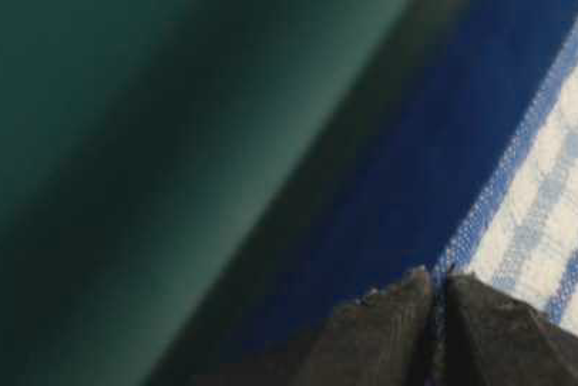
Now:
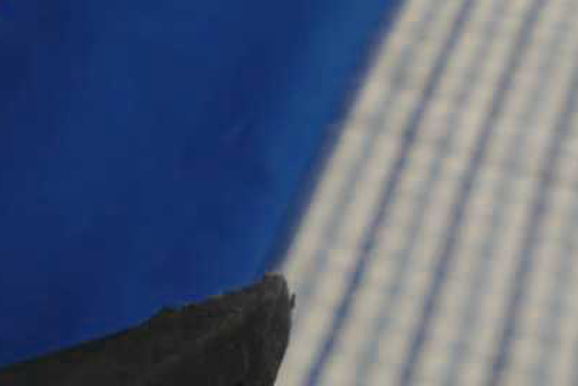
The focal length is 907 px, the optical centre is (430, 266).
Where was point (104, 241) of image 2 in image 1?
hidden
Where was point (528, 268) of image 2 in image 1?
out of view
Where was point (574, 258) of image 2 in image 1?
out of view
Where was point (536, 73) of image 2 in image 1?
out of view
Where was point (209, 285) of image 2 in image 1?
out of view
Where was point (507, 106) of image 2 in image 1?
out of view
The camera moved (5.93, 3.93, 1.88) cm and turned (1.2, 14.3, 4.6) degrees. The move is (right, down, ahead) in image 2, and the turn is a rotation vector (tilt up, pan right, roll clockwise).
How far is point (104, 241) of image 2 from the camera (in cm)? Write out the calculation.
Match in image 1: hidden, so can't triangulate
Depth ≈ 30.9 cm
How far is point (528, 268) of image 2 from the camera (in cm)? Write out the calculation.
Match in image 1: out of view, so can't triangulate
Depth ≈ 30.7 cm
